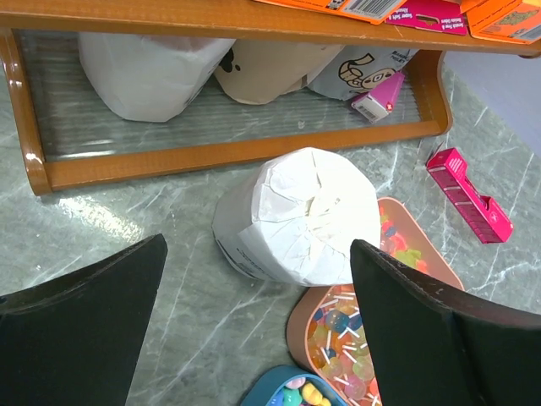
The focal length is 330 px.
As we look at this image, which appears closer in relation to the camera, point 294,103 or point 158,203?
point 158,203

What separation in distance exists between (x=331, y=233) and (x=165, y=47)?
6.47 inches

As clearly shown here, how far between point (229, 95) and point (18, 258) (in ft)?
0.740

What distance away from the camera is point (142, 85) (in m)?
0.234

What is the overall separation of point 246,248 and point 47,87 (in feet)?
0.696

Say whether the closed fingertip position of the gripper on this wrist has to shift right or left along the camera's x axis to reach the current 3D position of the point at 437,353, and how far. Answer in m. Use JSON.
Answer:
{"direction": "right", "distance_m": 0.043}

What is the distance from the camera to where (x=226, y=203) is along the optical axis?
288 mm

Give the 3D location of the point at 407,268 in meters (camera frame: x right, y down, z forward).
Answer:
(0.045, 0.020, 0.106)

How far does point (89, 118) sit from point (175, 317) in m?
0.187

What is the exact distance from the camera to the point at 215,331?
30.3cm

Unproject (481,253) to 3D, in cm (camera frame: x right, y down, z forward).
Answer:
(32.4, 7.4, 50.1)

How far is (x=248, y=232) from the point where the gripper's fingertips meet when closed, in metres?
0.076

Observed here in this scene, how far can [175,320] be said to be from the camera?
0.946 feet

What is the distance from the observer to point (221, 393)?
29.5 cm

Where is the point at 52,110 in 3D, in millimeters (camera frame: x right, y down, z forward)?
(-178, -78, 269)

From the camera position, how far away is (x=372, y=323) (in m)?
0.116

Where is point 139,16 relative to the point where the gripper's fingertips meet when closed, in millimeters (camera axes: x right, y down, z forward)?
(-53, -104, 0)

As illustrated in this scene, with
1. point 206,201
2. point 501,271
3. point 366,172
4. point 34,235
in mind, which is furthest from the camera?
point 501,271

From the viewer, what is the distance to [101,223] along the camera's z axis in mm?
275

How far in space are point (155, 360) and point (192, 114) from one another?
8.89 inches

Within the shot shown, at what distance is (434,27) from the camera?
0.849 feet

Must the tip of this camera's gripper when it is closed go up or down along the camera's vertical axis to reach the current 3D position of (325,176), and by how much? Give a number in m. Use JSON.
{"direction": "up", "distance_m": 0.039}

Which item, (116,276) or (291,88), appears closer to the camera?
(116,276)

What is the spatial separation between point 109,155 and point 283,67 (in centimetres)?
16.8

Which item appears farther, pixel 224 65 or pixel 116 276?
pixel 224 65

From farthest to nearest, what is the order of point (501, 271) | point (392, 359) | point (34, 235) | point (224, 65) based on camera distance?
point (501, 271) → point (224, 65) → point (34, 235) → point (392, 359)

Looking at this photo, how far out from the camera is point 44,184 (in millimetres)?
240
